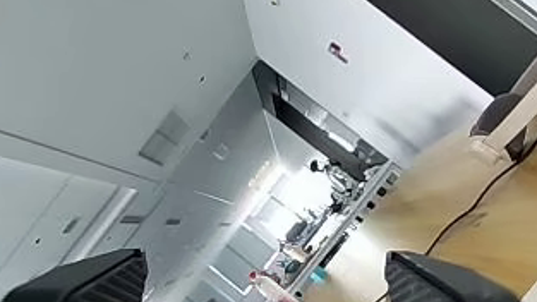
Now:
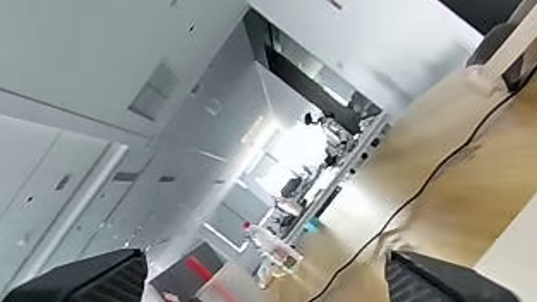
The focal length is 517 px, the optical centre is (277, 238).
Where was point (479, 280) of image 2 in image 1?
on the gripper
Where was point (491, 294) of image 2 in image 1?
on the gripper
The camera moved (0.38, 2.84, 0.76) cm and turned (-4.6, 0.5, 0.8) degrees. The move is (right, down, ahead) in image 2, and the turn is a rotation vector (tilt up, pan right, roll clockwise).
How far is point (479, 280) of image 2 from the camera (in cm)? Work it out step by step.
Match in image 1: it moves with the camera, so can't triangulate
Depth by eye ≈ 7.8 cm
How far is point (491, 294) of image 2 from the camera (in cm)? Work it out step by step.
Match in image 1: it moves with the camera, so can't triangulate
Depth by eye ≈ 7.3 cm
